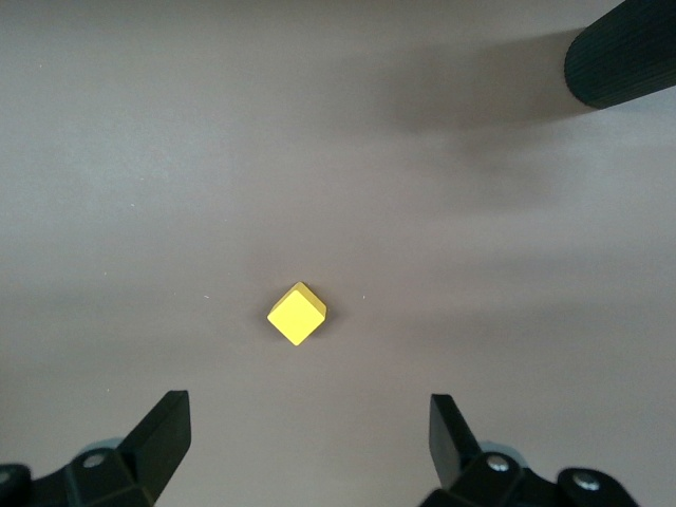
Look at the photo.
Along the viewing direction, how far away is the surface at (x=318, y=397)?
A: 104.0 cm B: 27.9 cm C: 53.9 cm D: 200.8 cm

C: 53.9 cm

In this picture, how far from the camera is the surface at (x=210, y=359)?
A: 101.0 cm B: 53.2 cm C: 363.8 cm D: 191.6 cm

B: 53.2 cm

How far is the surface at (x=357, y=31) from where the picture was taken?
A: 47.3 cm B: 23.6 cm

A: 47.3 cm

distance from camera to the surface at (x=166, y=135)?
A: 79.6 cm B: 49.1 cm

B: 49.1 cm

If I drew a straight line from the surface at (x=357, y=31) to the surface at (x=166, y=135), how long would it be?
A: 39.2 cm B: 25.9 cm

B: 25.9 cm

